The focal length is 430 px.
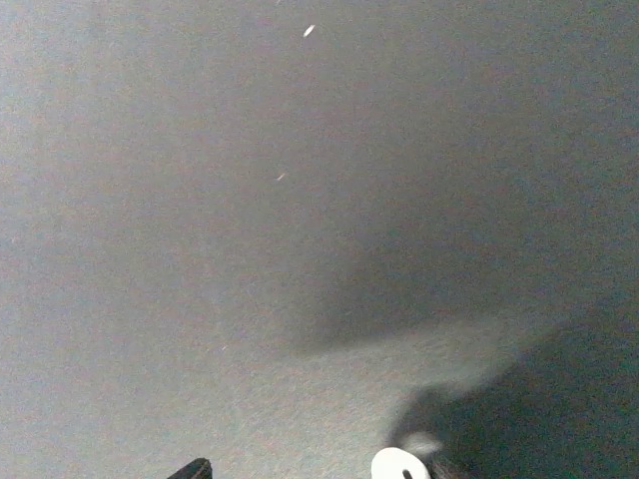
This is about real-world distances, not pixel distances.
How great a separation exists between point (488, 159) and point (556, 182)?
1.6cm

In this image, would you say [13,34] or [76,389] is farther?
[13,34]

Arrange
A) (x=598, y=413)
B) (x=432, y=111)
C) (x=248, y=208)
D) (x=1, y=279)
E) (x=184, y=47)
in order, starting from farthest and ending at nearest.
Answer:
(x=1, y=279) → (x=184, y=47) → (x=248, y=208) → (x=432, y=111) → (x=598, y=413)

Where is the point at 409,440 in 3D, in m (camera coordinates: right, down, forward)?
(0.024, 0.054, 0.116)

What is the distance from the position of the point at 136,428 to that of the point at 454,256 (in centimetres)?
14.9

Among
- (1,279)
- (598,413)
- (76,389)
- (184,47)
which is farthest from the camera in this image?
(1,279)

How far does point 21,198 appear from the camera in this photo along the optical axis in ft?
0.78

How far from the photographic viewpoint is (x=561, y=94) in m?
0.10

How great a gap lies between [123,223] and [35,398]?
11.9 centimetres

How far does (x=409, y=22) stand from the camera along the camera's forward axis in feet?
0.39

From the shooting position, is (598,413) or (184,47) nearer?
(598,413)

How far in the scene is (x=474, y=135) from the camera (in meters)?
0.11

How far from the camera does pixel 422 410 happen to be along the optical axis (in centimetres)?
11.5

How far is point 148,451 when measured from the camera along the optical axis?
0.17 meters

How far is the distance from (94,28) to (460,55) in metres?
0.18

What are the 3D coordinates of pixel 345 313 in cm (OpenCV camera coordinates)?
(0.8, 2.2, 12.8)

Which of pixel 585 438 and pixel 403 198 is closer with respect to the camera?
pixel 585 438

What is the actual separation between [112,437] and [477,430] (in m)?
0.16

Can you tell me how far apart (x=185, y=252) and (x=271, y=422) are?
0.229 feet

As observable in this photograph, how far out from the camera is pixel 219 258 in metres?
0.15

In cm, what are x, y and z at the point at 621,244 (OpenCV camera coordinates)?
(6.4, 0.1, 9.3)

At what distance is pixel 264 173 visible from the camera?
0.15 metres

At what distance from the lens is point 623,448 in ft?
0.30
